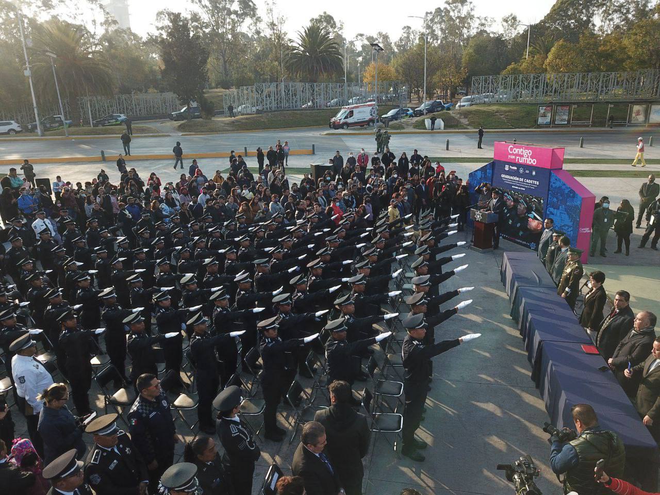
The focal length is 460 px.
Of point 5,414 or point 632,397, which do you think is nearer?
point 5,414

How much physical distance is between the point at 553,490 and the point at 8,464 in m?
6.15

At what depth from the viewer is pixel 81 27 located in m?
65.1

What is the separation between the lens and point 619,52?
166ft

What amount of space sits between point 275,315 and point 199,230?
5.27 meters

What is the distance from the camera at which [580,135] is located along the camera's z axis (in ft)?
135

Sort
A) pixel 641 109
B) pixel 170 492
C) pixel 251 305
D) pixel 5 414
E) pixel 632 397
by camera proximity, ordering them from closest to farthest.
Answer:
pixel 170 492 → pixel 5 414 → pixel 632 397 → pixel 251 305 → pixel 641 109

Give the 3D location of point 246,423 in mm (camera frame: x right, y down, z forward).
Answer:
(-1098, 2321, 6020)

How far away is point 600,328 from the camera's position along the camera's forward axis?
25.6 feet

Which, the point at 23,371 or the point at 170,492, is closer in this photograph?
the point at 170,492

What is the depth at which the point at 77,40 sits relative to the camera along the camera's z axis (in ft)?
157

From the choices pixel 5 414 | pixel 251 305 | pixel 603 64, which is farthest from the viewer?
pixel 603 64

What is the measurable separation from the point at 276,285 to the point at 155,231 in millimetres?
6130

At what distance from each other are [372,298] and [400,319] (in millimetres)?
2784

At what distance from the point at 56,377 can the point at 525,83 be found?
2123 inches

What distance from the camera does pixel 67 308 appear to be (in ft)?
25.3

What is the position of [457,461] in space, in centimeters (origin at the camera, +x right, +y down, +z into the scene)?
(174, 292, 622)

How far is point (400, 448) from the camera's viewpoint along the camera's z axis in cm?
646

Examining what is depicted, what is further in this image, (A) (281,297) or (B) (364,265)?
(B) (364,265)

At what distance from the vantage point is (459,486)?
583cm

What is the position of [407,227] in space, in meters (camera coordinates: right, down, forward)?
(2.23, -0.57, 13.20)

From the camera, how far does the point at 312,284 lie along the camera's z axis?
8.89 metres

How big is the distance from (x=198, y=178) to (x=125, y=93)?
6048cm
